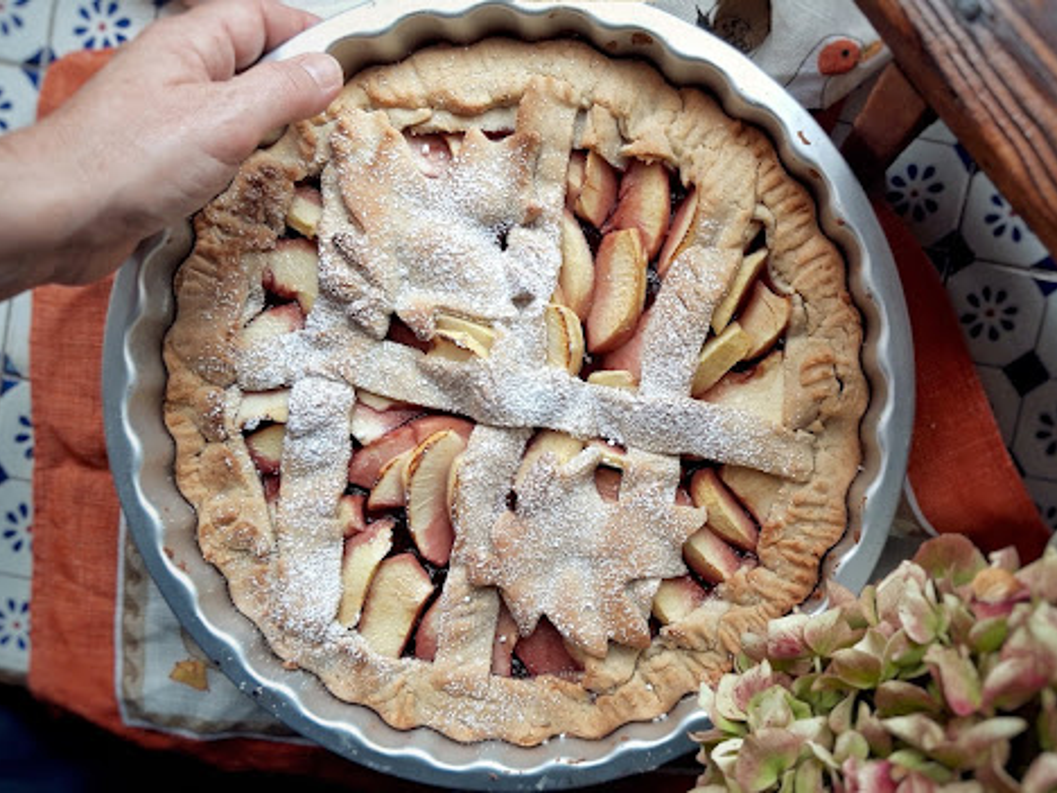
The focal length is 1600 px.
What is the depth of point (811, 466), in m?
0.627
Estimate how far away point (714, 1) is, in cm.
65.3
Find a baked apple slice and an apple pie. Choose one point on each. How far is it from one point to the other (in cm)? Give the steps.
Baked apple slice: pixel (432, 495), depth ≈ 62.4 cm
Apple pie: pixel (518, 391), depth ≈ 61.4 cm
Offset in the image plane ≈ 5.3 cm
Depth offset = 62.4 - 61.4 = 1.0 cm
Distance = √(offset in the image plane² + depth offset²) = √(5.3² + 1.0²) = 5.4 cm
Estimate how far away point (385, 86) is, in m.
0.624
